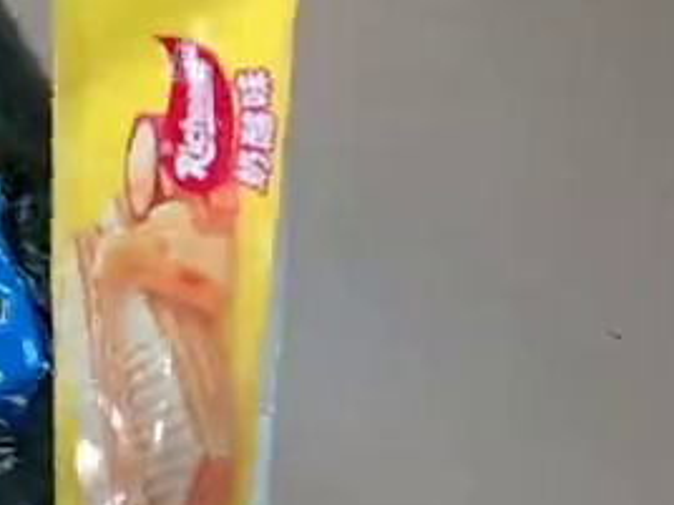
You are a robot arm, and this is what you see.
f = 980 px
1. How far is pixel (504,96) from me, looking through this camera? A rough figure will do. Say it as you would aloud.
seventy-two centimetres
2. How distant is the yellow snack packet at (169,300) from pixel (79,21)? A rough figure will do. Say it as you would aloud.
three centimetres
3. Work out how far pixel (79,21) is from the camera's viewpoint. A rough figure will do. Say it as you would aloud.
eleven centimetres
